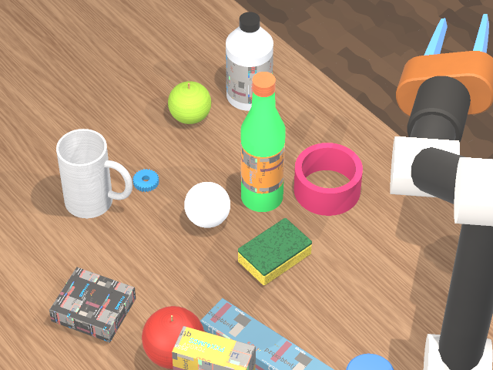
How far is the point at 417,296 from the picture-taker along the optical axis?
5.871 feet

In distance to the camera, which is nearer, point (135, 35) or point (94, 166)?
point (94, 166)

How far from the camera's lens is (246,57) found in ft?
6.345

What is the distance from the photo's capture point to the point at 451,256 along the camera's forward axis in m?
1.834

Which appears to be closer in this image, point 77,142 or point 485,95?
point 485,95

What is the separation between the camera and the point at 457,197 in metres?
1.314

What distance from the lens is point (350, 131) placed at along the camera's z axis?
1.987 m

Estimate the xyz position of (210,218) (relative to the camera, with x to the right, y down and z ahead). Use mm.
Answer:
(-49, 46, 1826)

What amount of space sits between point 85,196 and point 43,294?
0.490ft

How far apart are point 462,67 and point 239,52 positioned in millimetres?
422

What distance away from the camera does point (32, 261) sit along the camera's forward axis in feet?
5.993

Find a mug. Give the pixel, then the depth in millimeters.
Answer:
(90, 178), 1816 millimeters

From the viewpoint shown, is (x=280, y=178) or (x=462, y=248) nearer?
(x=462, y=248)

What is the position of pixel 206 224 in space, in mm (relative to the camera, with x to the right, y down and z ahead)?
(-55, 54, 1835)

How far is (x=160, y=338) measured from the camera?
166.4 cm

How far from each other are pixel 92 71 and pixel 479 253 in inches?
35.20

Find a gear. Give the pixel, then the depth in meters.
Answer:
(145, 184), 1.907 meters

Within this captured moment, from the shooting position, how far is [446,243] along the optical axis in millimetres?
1849

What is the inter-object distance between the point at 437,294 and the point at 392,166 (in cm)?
33.1
